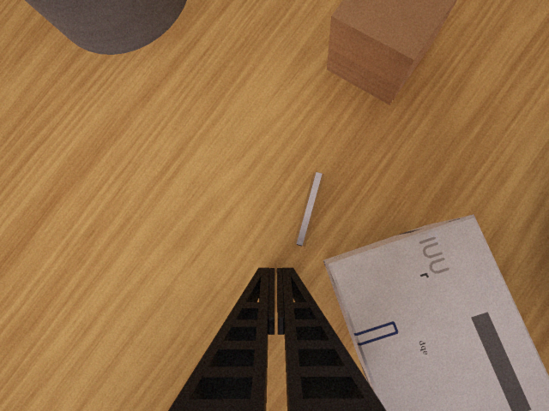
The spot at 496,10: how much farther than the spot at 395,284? 4.8 cm
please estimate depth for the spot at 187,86 14.6 cm
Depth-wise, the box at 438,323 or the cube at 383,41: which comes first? The box
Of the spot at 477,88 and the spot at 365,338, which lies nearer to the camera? The spot at 365,338
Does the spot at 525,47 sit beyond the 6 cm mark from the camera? Yes
